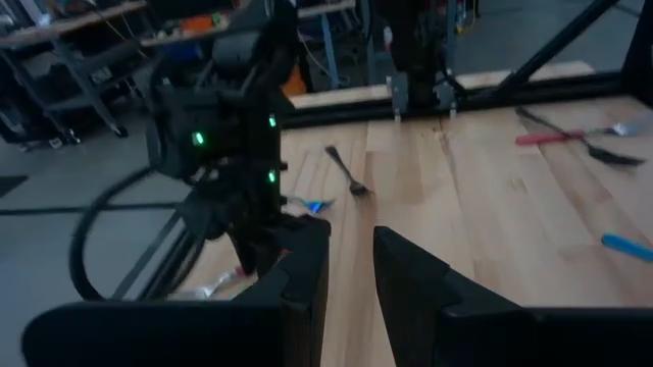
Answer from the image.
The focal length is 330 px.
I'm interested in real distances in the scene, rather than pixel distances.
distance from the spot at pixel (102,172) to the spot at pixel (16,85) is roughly 137.2 centimeters
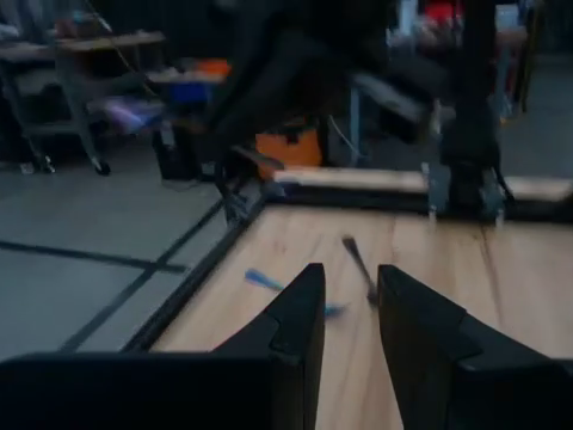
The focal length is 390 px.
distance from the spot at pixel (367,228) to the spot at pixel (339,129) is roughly 269.8 centimeters
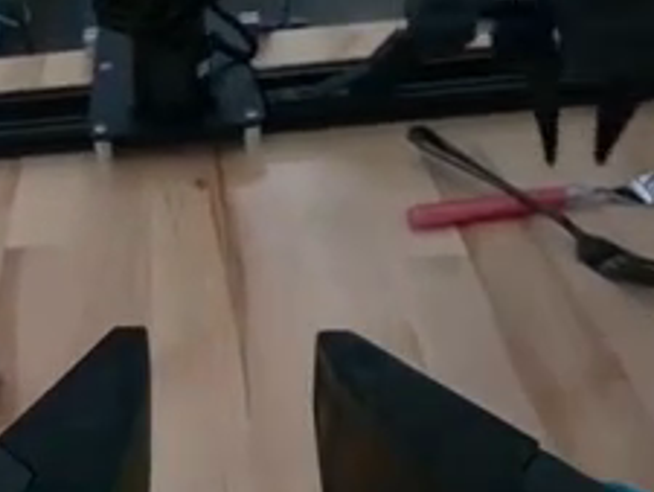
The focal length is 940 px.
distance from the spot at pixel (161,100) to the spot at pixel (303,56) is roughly 16.4 centimeters
